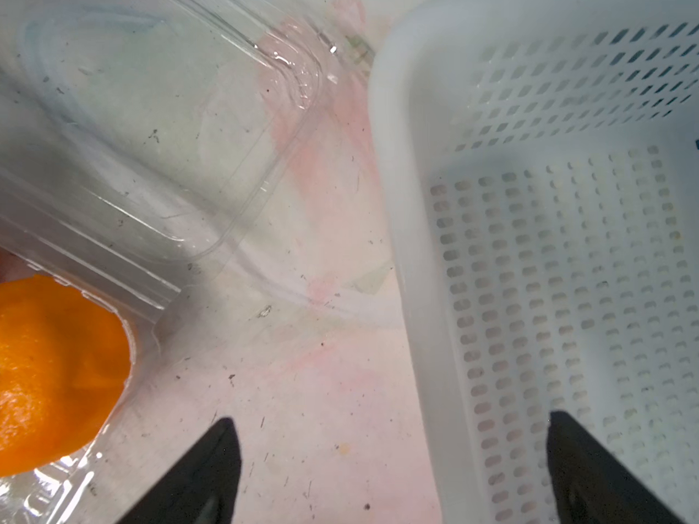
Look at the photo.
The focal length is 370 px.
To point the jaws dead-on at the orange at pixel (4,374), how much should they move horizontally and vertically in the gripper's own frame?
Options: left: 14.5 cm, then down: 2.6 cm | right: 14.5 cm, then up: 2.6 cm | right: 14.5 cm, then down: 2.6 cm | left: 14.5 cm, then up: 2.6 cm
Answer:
left: 14.5 cm, then down: 2.6 cm
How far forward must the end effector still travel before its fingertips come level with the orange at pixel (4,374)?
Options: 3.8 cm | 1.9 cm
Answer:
3.8 cm
